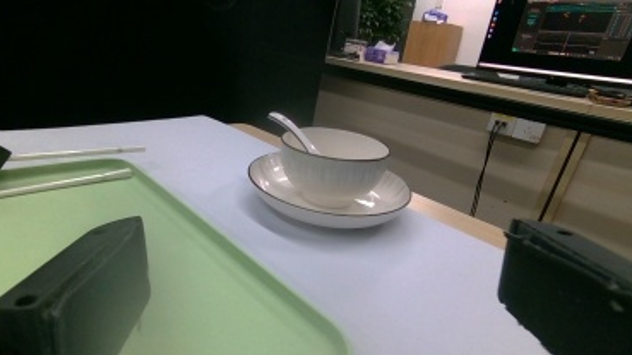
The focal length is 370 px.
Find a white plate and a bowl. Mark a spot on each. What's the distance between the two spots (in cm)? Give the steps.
White plate: pixel (351, 218), depth ≈ 34.4 cm
Bowl: pixel (333, 175), depth ≈ 35.3 cm
Gap across the image ≈ 4.4 cm
Depth gap = 35.3 − 34.4 = 0.9 cm
Straight-line distance = √(gap across the image² + depth gap²) = √(4.4² + 0.9²) = 4.5 cm
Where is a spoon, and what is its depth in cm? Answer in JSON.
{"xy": [278, 117], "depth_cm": 41.9}
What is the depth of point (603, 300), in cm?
6.4
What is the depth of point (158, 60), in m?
0.874
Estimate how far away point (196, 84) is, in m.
0.966
